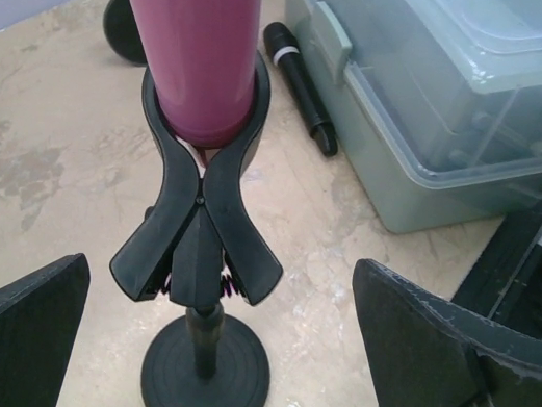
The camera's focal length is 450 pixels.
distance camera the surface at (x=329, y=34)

Maybe 48.8cm.

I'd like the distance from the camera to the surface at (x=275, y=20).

It's 71.8cm away.

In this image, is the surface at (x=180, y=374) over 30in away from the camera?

no

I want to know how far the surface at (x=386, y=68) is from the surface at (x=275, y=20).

Straight line: 34.8cm.

